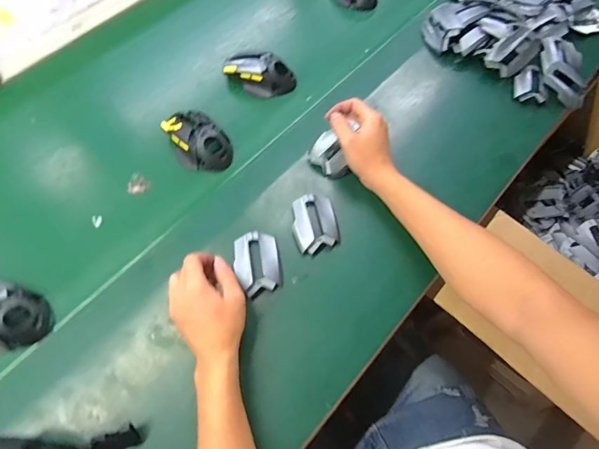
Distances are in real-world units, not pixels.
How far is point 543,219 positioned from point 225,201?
22.88 inches

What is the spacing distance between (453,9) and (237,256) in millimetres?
547

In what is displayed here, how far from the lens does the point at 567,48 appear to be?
635mm

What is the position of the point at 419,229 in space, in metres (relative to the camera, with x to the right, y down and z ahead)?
(0.148, 0.006, 0.480)

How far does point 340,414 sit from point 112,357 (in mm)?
316

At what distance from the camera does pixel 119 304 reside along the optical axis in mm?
473

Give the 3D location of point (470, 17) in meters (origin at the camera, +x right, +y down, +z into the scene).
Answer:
(0.276, -0.334, 0.628)

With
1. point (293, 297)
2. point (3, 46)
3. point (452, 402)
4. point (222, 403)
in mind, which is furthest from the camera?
point (3, 46)

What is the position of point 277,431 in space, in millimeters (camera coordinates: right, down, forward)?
(-24, 227, 433)

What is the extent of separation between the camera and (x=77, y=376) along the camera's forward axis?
45.3cm

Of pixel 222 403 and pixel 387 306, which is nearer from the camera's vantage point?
pixel 222 403

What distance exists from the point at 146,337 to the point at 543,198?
26.38 inches

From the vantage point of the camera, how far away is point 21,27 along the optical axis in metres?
0.690

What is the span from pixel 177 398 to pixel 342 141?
14.50 inches

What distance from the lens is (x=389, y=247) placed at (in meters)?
0.514

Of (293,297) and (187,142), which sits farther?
(187,142)

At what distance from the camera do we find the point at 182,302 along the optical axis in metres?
0.435

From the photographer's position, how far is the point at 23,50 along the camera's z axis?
2.198 ft

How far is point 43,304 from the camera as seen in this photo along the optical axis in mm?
490

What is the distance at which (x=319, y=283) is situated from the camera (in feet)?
1.650

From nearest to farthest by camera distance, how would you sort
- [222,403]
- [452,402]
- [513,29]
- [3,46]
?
[222,403], [452,402], [513,29], [3,46]

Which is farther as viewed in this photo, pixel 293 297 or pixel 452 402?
pixel 452 402

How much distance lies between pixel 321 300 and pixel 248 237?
0.405ft
